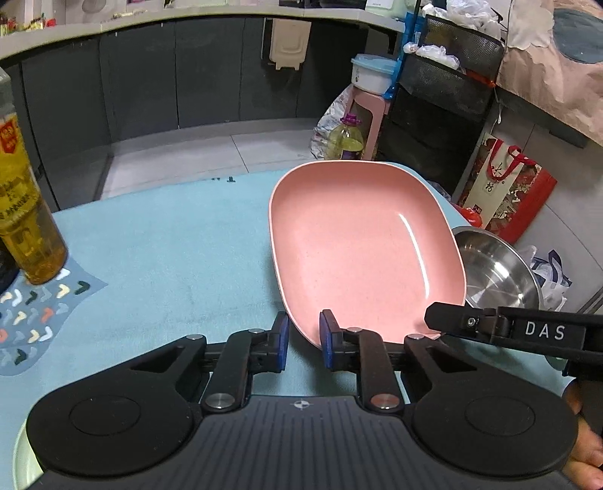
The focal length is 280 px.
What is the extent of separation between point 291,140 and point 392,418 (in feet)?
5.256

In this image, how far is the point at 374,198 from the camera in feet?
0.726

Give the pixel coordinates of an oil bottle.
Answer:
[26, 226]

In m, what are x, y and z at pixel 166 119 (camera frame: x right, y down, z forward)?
(-0.695, -0.689, 1.222)

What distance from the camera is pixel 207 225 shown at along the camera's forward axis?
9.31 inches

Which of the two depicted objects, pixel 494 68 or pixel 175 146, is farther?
pixel 175 146

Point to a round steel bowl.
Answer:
(494,268)

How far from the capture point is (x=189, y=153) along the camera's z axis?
4.278ft

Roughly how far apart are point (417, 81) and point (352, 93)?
417mm

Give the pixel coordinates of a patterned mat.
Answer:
(34,320)

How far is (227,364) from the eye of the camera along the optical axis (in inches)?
3.02

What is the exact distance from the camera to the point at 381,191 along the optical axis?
0.722 feet

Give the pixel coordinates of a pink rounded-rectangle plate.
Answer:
(358,241)

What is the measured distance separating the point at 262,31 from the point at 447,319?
1.455 metres

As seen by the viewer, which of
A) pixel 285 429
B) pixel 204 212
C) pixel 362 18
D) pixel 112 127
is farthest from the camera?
pixel 112 127

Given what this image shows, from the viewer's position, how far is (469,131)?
2.607ft

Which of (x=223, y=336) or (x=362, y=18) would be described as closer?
(x=223, y=336)

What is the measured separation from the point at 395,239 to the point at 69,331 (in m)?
0.258

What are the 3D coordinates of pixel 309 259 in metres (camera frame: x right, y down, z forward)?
(0.006, 0.004, 0.191)

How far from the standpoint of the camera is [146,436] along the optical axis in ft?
0.145

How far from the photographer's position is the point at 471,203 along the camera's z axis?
2.847ft

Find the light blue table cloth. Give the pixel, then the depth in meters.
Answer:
(170, 256), 0.208 meters
